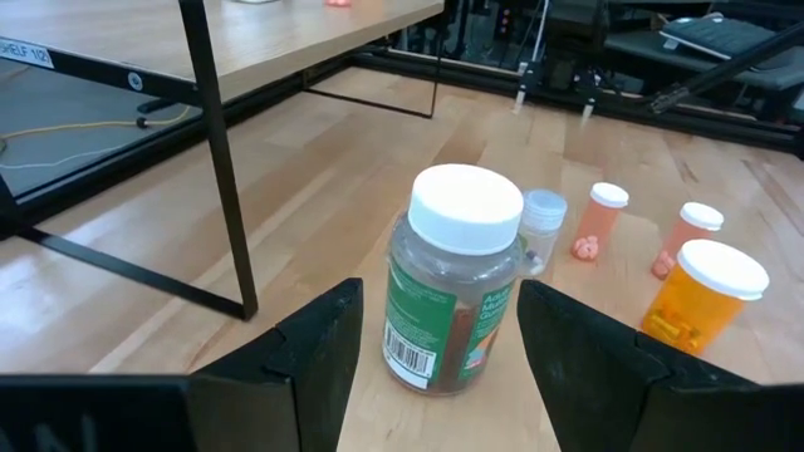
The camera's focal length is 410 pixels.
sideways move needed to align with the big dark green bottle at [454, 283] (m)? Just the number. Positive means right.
0.011
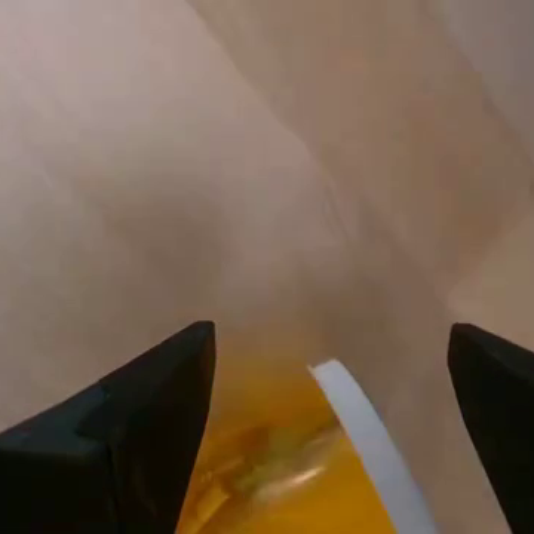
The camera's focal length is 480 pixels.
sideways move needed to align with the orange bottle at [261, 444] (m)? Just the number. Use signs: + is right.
-0.018
